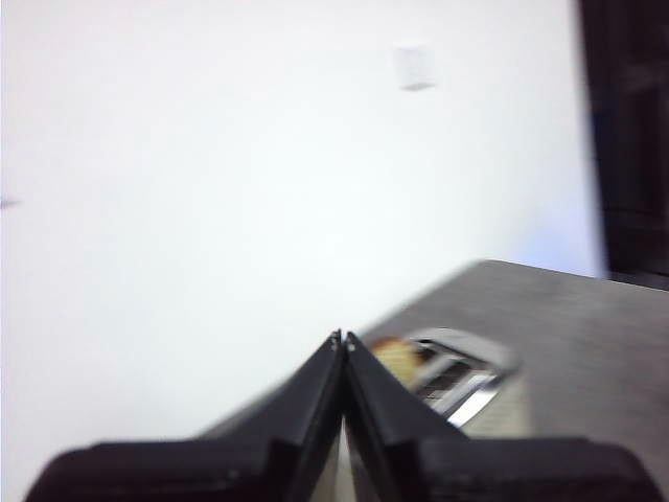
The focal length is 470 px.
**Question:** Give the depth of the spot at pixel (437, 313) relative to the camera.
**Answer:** Estimated at 105.4 centimeters.

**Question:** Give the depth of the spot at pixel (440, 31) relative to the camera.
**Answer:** Estimated at 108.7 centimeters.

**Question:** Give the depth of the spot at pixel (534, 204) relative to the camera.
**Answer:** Estimated at 146.8 centimeters.

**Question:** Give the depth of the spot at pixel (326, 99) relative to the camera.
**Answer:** Estimated at 92.5 centimeters.

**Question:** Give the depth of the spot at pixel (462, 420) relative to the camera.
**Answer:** Estimated at 49.0 centimeters.

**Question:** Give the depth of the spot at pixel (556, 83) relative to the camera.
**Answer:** Estimated at 143.1 centimeters.

